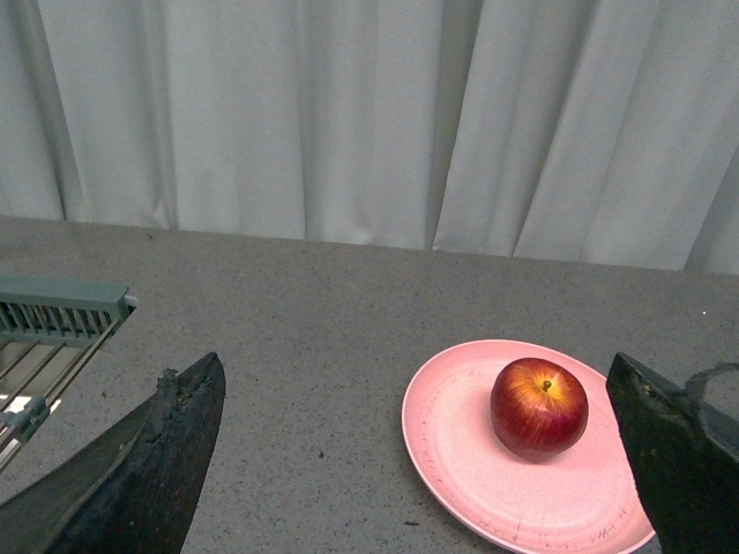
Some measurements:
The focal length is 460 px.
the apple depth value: 0.375 metres
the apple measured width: 0.078 metres
